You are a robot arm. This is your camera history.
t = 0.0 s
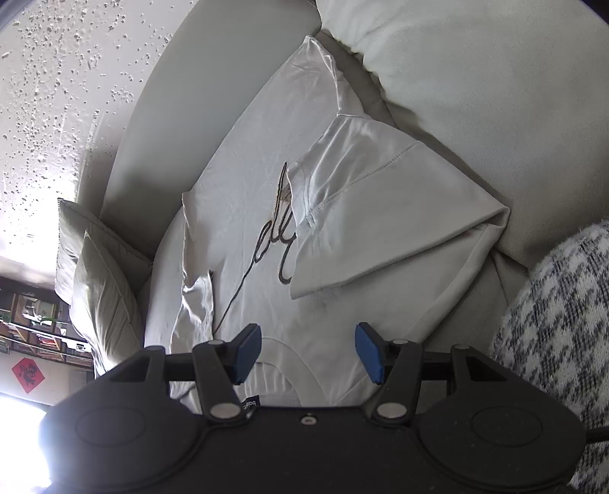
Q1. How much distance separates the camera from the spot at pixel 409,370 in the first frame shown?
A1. 7.5 cm.

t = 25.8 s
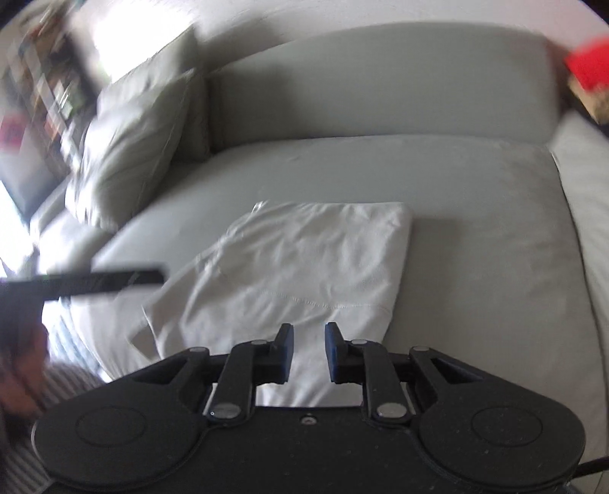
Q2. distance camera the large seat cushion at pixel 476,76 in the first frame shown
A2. 12.3 cm.

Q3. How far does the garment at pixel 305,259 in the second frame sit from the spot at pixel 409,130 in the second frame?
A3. 39.8 cm.

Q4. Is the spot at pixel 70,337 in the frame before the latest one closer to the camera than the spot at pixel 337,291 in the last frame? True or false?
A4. False.

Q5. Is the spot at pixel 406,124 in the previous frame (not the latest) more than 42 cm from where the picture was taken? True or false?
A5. False.

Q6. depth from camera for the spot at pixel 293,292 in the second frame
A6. 25.8 cm.

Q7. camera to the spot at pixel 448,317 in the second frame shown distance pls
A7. 19.9 cm.

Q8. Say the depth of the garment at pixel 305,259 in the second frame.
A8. 29.4 cm.

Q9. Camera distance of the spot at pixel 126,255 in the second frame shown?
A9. 44.4 cm.

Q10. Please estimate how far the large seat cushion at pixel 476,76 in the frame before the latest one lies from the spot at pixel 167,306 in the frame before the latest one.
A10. 63.2 cm.

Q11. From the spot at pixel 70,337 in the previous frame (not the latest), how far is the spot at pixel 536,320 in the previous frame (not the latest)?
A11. 223.1 cm.

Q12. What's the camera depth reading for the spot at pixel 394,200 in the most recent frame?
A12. 34.7 cm.

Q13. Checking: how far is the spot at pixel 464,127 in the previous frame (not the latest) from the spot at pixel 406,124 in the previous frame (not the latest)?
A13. 7.0 cm.

